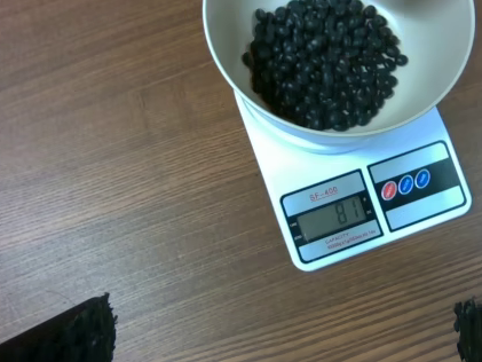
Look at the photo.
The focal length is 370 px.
**Question:** After going 52 cm forward, am I still short of the bowl near [427, 8]? (Y/N)
**Answer:** N

**Question:** right of the claw: the bowl near [427, 8]? (Y/N)
**Answer:** Y

**Question:** Fingertips: closer than 10 cm to the scale near [366, 193]? (Y/N)
**Answer:** N

